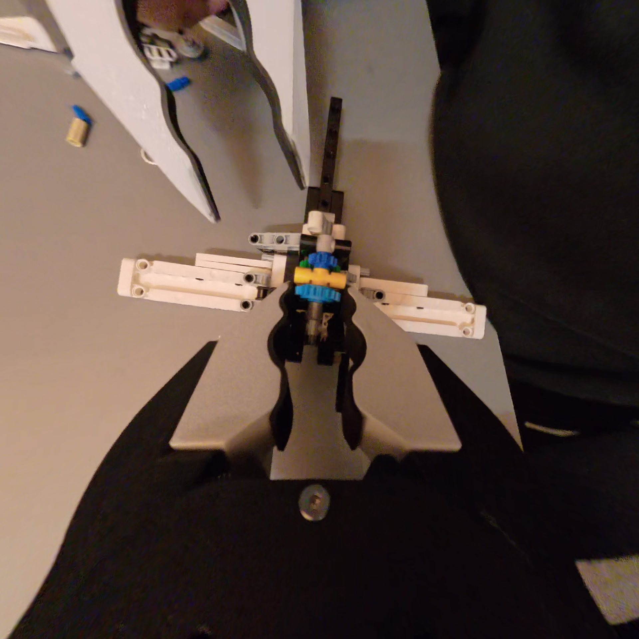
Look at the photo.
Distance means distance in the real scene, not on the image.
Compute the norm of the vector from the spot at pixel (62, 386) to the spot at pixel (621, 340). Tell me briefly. ~30.0 centimeters
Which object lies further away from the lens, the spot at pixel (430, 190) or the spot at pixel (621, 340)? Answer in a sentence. The spot at pixel (430, 190) lies farther out.
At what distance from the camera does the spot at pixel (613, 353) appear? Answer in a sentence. It's roughly 15.3 centimeters from the lens.
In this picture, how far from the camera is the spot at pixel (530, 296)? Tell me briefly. 15.5 centimeters or so.
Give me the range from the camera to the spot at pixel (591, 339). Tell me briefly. 15.4 centimeters.
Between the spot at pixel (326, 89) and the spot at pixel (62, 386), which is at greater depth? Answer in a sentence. The spot at pixel (326, 89) lies farther out.
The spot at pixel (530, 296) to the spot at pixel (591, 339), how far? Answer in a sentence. They're about 4.2 centimeters apart.
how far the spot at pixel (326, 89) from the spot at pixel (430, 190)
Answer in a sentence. My estimate is 11.6 centimeters.
